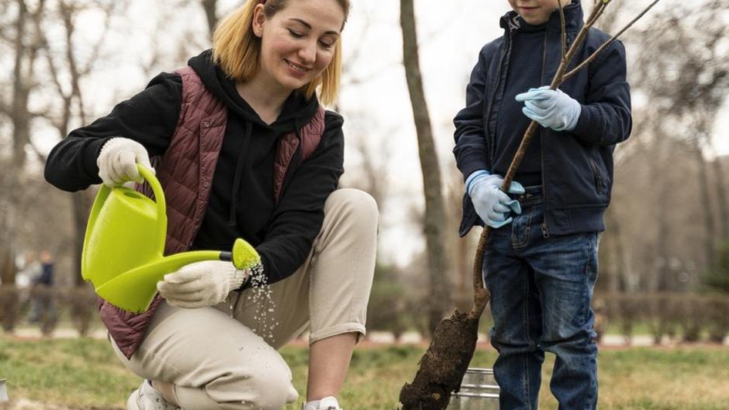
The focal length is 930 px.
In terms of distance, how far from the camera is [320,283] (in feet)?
8.83

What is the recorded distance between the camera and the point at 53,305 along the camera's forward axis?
35.4 feet

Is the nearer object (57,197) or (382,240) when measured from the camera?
(57,197)

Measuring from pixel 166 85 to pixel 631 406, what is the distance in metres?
2.89

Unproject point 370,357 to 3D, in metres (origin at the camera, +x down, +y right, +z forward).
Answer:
(1.17, 0.04, 7.18)

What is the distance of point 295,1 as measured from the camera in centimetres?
259

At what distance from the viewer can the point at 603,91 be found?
9.20 feet

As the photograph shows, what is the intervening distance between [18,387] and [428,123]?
353cm

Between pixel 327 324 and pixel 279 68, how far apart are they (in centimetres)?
74

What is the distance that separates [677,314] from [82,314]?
8.02 meters

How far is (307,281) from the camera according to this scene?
2.82 m

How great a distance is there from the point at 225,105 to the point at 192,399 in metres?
0.82

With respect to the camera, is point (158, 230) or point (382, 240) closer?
point (158, 230)

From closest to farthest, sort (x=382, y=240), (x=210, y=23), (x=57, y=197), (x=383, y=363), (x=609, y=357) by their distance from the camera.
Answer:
(x=383, y=363)
(x=609, y=357)
(x=210, y=23)
(x=57, y=197)
(x=382, y=240)

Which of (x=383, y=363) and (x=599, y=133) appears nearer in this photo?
(x=599, y=133)

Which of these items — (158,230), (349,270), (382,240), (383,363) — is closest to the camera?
(158,230)

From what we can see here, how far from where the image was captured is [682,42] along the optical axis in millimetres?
12078

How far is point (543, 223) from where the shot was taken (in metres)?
2.73

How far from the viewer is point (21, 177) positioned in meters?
16.9

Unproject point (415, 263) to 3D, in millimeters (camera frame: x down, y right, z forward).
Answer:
(3301, 2868, 52520)

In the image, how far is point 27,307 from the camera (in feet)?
36.8

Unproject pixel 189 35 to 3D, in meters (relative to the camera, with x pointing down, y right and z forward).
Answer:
(-3.04, -3.14, 16.60)

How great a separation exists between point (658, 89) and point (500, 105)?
37.4ft
